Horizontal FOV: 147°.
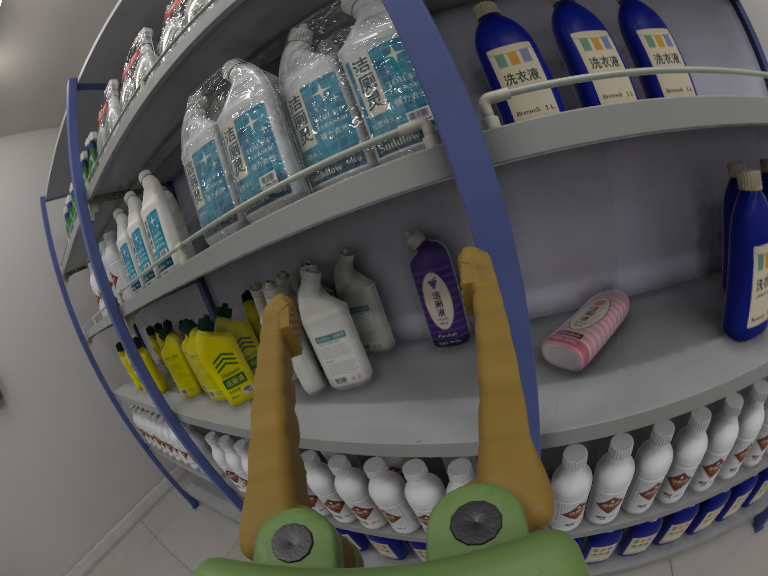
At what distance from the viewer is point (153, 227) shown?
0.48 metres

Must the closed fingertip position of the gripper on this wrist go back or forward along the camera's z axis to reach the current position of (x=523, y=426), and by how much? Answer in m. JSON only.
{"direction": "back", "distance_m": 0.115}

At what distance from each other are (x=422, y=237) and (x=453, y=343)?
0.22m

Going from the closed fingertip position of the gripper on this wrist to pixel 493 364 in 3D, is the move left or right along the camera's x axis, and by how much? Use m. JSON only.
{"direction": "right", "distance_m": 0.036}

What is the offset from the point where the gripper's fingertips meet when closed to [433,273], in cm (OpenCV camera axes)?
(9.7, -2.8, 38.2)

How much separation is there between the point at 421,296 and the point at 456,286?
0.07 meters

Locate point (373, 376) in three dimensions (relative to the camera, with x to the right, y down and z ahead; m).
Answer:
(-0.021, 0.180, 0.590)

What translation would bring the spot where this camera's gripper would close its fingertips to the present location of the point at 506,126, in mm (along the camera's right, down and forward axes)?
(108, -137, 40)

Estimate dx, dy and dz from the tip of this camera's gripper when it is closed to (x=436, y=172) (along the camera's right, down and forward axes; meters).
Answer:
(0.051, -0.103, 0.074)

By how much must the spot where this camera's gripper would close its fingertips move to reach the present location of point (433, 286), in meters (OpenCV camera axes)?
(0.099, -0.004, 0.391)

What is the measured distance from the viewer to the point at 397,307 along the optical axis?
67.8cm

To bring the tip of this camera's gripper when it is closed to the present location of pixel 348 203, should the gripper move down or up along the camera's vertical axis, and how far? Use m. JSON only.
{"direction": "up", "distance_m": 0.084}

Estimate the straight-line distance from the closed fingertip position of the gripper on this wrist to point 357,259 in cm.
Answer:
50.3

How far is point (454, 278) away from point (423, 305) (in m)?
0.08

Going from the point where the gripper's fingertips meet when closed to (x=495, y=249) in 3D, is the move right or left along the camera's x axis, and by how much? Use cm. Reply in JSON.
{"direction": "right", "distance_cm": 9.2}

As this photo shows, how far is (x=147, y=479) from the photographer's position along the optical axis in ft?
4.17

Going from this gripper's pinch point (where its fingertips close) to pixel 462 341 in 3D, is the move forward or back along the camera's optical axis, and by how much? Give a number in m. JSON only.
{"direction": "forward", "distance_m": 0.414}

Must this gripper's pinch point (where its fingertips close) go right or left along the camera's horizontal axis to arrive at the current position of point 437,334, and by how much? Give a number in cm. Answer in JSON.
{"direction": "right", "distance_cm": 11.3}

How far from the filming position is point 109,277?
26.34 inches

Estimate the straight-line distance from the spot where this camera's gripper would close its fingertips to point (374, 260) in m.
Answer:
0.49
